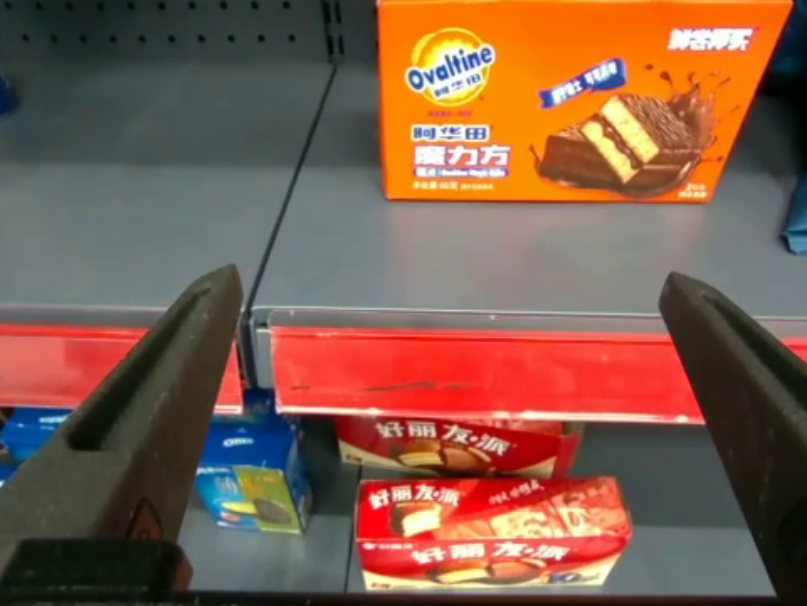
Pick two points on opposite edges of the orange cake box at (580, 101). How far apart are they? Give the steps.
Physical size ≈ 17.5 cm
Opposite edges: (382, 101), (750, 101)
Size in pixels = 750 - 382 = 368 px
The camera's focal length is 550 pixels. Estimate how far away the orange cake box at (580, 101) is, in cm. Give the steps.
Depth = focal length · physical size / size in pixels = 550 · 17.5 / 368 = 26.2 cm
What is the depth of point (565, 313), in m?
0.24
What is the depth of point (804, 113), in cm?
36.6
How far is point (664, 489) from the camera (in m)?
0.61
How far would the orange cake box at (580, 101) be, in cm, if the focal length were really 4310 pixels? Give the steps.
Depth = focal length · physical size / size in pixels = 4310 · 17.5 / 368 = 205.0 cm
